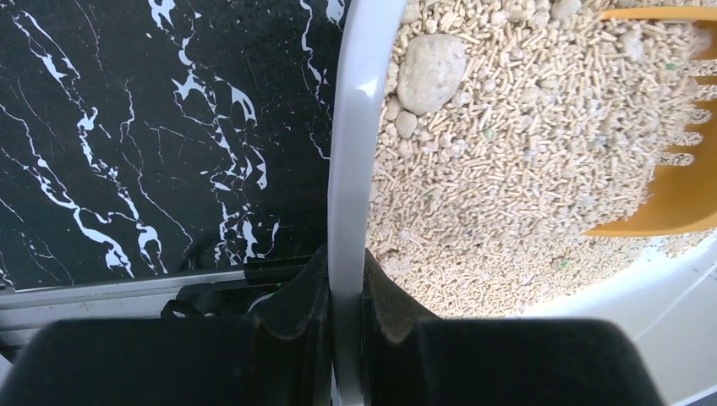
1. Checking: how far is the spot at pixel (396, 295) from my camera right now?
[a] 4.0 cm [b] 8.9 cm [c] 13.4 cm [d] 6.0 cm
[b] 8.9 cm
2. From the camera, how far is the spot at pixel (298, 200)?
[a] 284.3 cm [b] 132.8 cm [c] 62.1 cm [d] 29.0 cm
[d] 29.0 cm
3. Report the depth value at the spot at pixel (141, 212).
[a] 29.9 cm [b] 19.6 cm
[a] 29.9 cm
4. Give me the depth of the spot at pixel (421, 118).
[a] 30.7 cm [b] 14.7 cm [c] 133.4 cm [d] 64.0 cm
[b] 14.7 cm
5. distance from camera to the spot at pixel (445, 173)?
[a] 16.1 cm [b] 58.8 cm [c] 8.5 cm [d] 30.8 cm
[a] 16.1 cm
